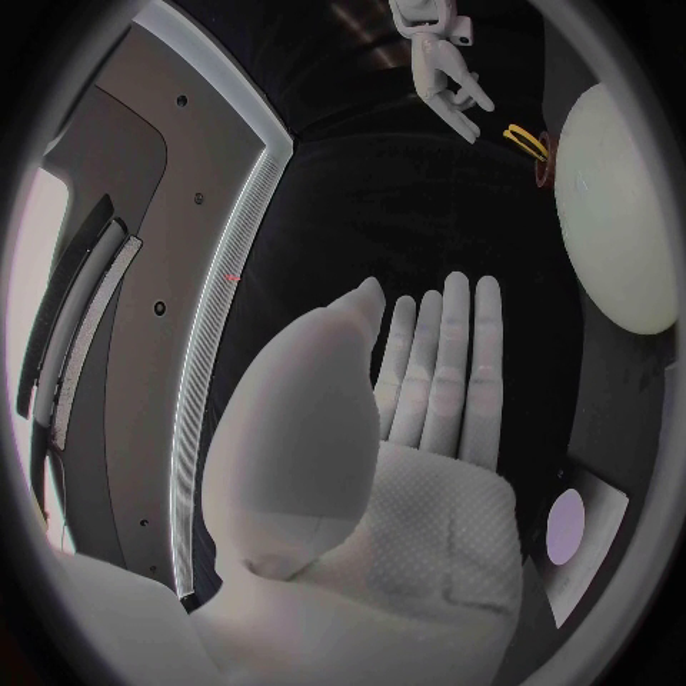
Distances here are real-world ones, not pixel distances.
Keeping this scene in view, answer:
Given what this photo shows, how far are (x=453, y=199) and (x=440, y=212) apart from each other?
7.4 cm

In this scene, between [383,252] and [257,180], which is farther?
[257,180]

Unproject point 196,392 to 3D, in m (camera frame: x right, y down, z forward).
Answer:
(-0.987, 0.270, 1.058)

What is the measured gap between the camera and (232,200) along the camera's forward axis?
39.27 inches

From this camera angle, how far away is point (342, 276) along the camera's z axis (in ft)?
2.541

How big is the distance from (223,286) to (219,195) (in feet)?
1.551

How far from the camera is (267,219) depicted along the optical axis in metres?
1.139

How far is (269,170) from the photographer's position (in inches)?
44.00

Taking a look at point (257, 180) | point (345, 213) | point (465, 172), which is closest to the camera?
point (465, 172)

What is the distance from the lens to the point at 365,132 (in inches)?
34.77

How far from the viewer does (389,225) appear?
70.9 cm

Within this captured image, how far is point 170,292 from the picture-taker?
33.12 inches

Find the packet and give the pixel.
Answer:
(579, 536)

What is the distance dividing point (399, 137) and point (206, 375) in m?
1.608

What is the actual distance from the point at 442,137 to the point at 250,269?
3.994 ft

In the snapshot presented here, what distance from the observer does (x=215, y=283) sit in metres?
1.040

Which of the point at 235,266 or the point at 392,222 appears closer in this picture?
the point at 392,222

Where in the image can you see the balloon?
(616, 207)

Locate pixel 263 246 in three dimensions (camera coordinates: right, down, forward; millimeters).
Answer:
(-505, -476, 1097)
